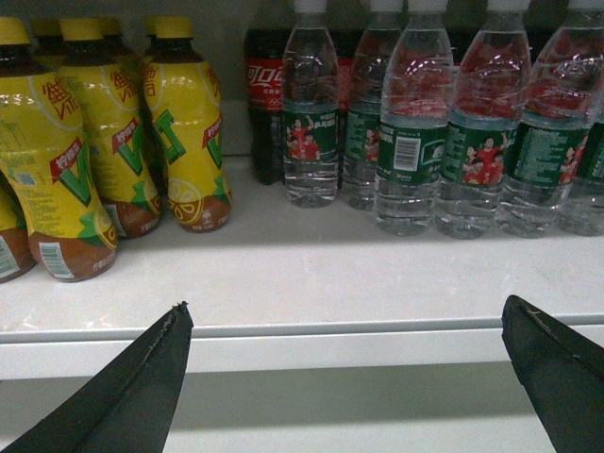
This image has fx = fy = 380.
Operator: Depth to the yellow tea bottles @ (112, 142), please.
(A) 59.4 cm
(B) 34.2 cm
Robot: (B) 34.2 cm
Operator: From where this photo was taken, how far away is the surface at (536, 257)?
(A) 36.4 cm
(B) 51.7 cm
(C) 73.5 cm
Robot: (A) 36.4 cm
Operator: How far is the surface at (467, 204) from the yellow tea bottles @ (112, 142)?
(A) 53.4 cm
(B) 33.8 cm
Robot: (B) 33.8 cm
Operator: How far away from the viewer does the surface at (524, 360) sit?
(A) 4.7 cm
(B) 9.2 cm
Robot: (B) 9.2 cm
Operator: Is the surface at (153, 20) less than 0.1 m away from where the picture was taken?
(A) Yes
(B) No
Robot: (B) No
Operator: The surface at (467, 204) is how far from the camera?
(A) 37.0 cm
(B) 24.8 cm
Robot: (A) 37.0 cm
